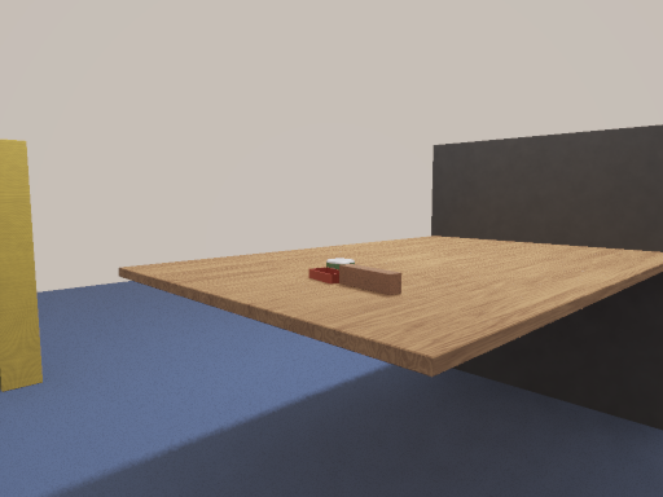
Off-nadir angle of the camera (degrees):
84
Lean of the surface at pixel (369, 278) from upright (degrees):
1
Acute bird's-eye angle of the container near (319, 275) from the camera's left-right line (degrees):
57
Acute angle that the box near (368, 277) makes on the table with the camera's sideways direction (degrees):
52
